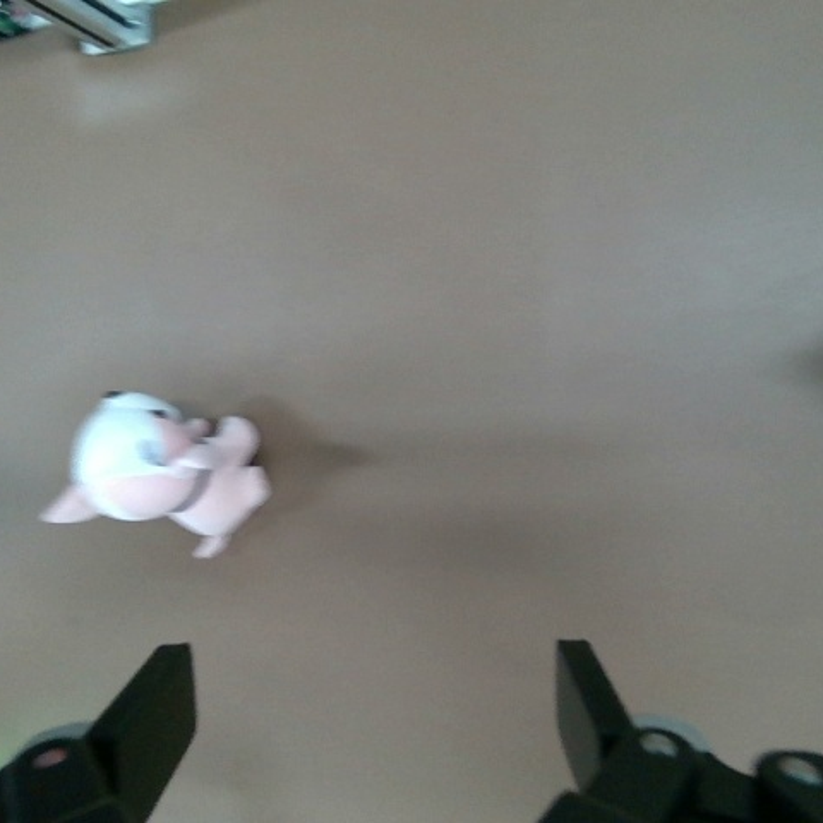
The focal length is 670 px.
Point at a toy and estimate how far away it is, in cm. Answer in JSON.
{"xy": [146, 463], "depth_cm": 54.3}
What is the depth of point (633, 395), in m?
0.563
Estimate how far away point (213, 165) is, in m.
0.674
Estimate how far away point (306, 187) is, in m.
0.643
